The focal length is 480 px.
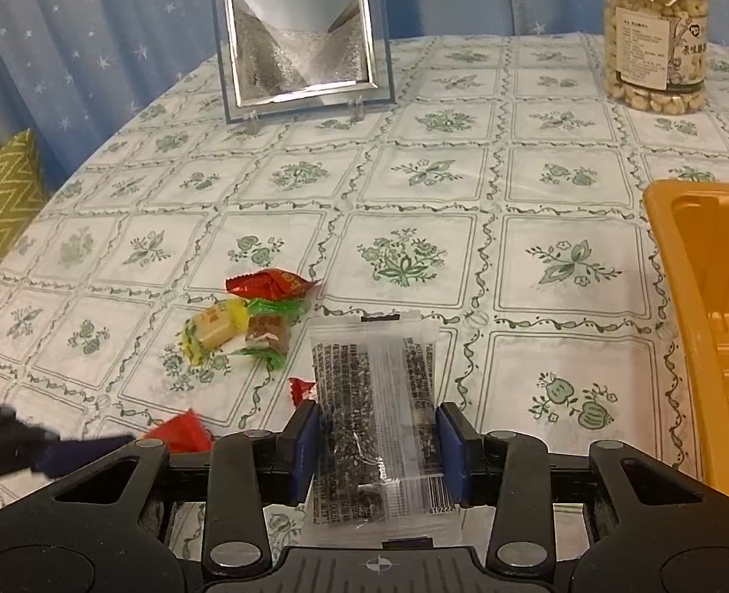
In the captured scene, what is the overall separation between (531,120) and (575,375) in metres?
0.249

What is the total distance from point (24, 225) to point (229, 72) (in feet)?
2.081

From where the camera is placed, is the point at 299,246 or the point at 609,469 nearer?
the point at 609,469

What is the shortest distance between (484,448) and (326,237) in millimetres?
231

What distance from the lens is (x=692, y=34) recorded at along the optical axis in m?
0.292

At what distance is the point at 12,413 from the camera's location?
0.599 feet

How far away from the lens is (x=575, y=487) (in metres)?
0.082

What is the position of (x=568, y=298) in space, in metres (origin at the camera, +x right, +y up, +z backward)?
(0.105, -0.001, -0.238)

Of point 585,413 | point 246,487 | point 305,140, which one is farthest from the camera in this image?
point 305,140

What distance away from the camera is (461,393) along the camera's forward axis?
0.710ft

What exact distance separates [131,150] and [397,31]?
0.393 metres

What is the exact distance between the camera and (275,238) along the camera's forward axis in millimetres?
325

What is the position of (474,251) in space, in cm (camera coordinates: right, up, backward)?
(6.3, 2.6, -27.6)

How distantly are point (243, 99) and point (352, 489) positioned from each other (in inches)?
16.76

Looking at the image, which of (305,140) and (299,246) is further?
(305,140)

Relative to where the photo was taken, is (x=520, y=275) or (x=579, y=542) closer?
(x=579, y=542)

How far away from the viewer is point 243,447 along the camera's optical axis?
0.090m

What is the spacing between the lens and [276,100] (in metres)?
0.443

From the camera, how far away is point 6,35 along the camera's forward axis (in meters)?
0.759

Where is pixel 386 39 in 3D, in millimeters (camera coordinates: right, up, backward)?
(19, 230, -397)

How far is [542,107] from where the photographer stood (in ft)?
1.262

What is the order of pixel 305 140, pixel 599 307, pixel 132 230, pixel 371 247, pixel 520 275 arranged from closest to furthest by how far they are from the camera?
pixel 599 307 < pixel 520 275 < pixel 371 247 < pixel 132 230 < pixel 305 140

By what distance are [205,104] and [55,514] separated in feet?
1.908
